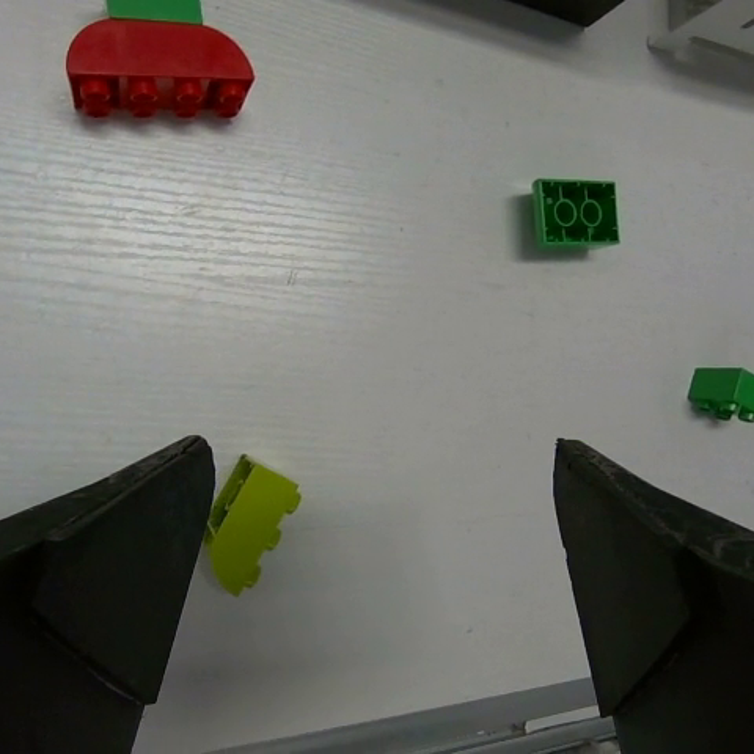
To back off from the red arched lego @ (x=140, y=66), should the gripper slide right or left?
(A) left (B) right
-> B
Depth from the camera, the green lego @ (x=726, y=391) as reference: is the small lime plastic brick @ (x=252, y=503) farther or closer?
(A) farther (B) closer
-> B
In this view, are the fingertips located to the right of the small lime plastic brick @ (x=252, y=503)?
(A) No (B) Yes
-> B
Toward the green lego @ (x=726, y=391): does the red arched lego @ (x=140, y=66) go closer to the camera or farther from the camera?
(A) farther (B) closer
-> A
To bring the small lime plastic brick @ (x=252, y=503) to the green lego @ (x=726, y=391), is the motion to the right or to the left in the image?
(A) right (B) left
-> A
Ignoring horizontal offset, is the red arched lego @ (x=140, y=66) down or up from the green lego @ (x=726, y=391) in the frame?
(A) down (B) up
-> B
